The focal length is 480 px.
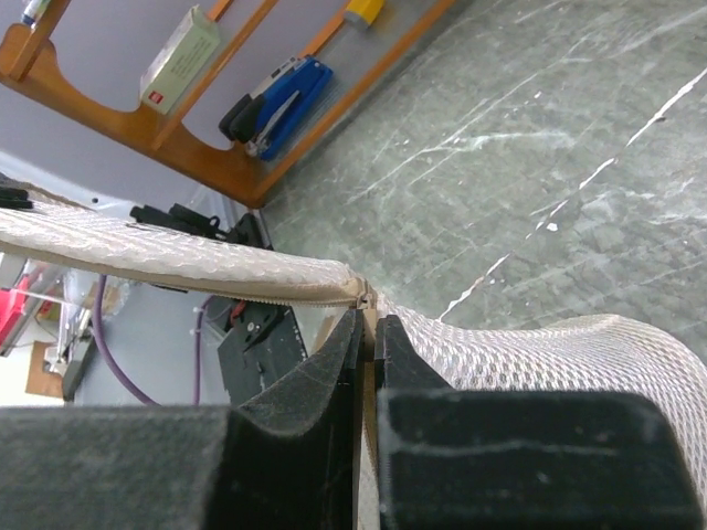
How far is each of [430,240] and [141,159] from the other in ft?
1.92

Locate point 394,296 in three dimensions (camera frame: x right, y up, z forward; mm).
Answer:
(38, -28, 431)

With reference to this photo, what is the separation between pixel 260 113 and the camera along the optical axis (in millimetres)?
647

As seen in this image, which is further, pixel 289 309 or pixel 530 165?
pixel 289 309

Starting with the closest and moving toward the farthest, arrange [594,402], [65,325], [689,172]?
[594,402] < [689,172] < [65,325]

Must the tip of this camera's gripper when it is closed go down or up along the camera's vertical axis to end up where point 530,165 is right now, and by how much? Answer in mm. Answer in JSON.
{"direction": "up", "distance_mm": 99}

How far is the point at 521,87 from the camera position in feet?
1.35

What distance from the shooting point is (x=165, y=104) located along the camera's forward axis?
1.851ft

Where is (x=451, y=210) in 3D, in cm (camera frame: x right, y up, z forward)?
(8.7, 4.8, 41.9)

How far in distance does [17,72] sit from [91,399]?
0.57m

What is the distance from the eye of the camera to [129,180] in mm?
830

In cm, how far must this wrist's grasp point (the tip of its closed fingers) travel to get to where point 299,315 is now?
37.8

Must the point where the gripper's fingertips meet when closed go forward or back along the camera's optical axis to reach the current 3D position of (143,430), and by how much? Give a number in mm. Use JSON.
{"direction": "back", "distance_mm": 115}

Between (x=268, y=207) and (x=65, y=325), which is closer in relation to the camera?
(x=268, y=207)

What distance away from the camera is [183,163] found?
0.60m

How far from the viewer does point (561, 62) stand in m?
0.39

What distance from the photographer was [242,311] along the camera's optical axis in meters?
0.59

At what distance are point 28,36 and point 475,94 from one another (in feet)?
1.44

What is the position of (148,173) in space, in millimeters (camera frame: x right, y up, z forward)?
(-342, 153, 833)

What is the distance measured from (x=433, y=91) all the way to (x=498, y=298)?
25.4 cm

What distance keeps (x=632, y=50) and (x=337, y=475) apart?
15.86 inches

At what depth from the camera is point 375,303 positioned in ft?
0.51

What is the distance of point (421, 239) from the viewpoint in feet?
1.42

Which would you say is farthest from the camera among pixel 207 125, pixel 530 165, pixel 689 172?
pixel 207 125

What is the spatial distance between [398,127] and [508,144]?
0.492ft

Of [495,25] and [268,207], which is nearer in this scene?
[495,25]

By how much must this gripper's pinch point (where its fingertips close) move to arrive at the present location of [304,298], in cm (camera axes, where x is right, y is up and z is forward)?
(-2.2, 0.7, 0.4)
